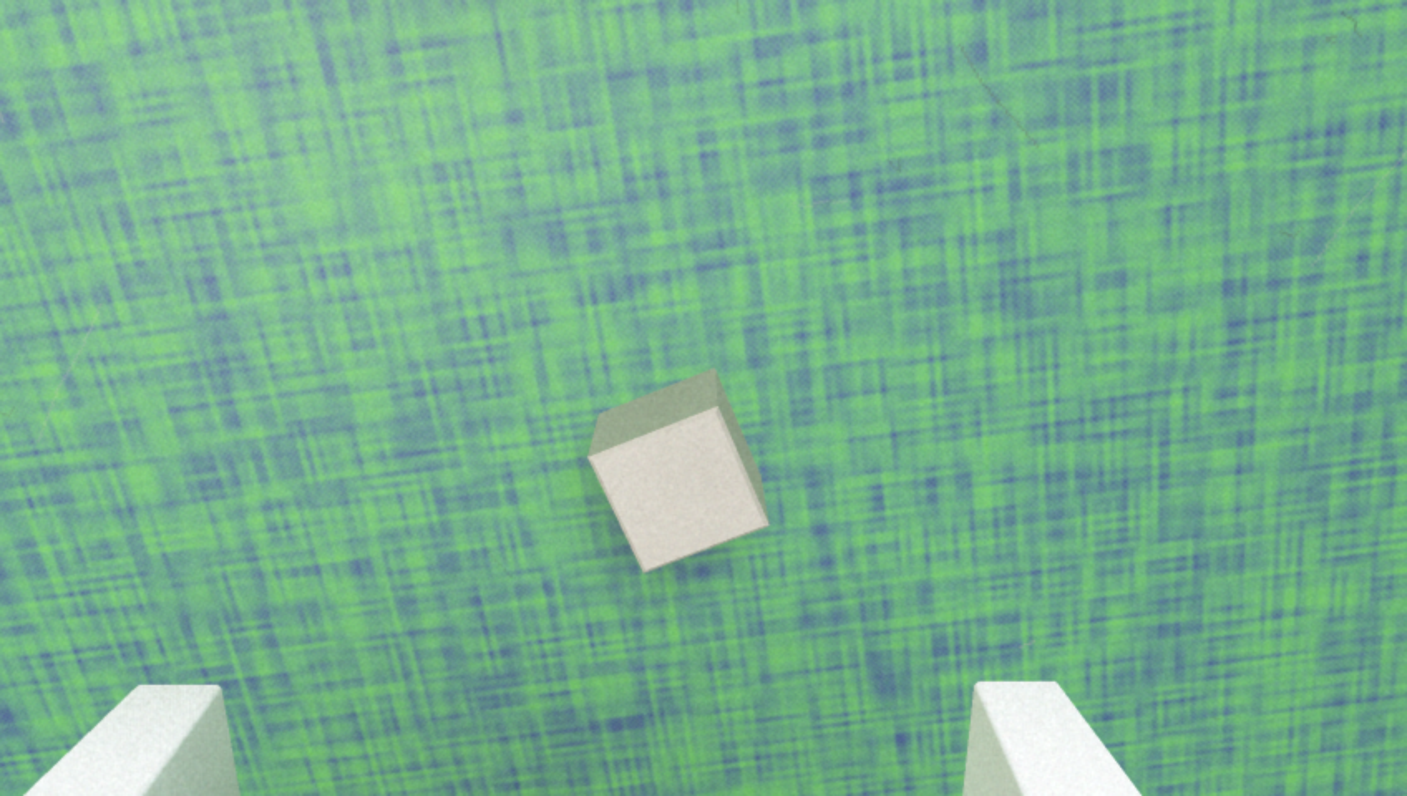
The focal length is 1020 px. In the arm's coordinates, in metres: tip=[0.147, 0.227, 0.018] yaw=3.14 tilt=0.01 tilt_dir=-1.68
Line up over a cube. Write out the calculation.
Cube: pixel (677, 471)
Where the gripper would land: (642, 444)
Error right in the picture ≈ 0.007 m
Error up in the picture ≈ -0.006 m
Picture right, in the arm's axes = (cos(yaw), sin(yaw)) = (cos(3.14), sin(3.14)) = (-1.000, 0.002)
Picture up, in the arm's axes = (-sin(yaw), cos(yaw)) = (-0.002, -1.000)
Move = error right × picture right + error up × picture up = 0.007 × (-1.000, 0.002) + (-0.006) × (-0.002, -1.000) = (-0.007, 0.006) m
Goal = tip + move = (0.147, 0.227) + (-0.007, 0.006) = (0.140, 0.233) m
Length of the move = √((-0.007)² + 0.006²) = 0.009 m
Lined up before moving (within 0.02 m)? 0.009 < 0.02, so yes
